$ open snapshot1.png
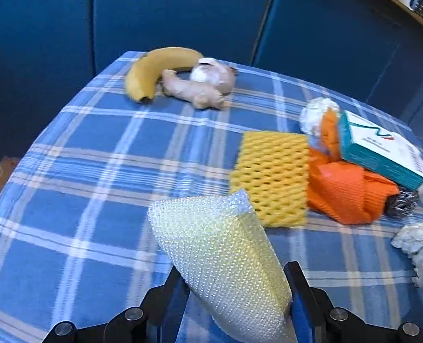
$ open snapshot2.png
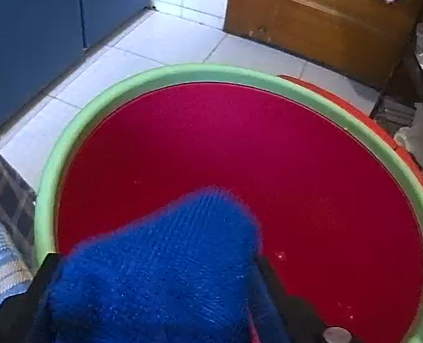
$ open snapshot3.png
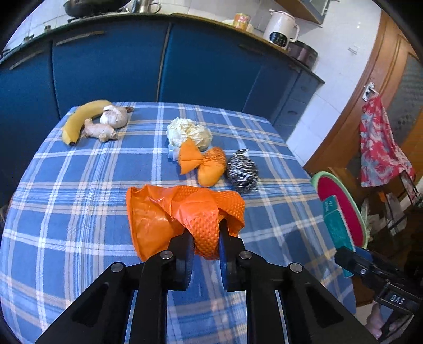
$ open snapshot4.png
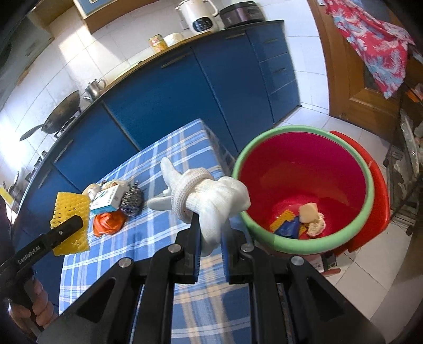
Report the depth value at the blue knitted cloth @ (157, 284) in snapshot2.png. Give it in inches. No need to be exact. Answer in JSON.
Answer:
{"result_in": 4}
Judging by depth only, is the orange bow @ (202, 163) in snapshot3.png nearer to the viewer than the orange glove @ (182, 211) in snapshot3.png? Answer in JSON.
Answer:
{"result": false}
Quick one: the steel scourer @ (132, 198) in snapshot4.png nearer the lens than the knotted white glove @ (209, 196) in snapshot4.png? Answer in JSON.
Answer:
{"result": false}
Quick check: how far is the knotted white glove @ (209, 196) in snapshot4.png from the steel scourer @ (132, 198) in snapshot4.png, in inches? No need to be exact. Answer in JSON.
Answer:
{"result_in": 9}
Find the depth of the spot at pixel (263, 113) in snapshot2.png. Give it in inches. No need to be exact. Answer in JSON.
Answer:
{"result_in": 12}
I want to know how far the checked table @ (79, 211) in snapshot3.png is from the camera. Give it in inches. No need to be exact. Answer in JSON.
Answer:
{"result_in": 6}
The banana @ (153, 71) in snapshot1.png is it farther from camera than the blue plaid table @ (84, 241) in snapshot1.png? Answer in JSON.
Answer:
{"result": true}
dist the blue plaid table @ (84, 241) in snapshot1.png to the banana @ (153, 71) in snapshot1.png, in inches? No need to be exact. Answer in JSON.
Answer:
{"result_in": 8}
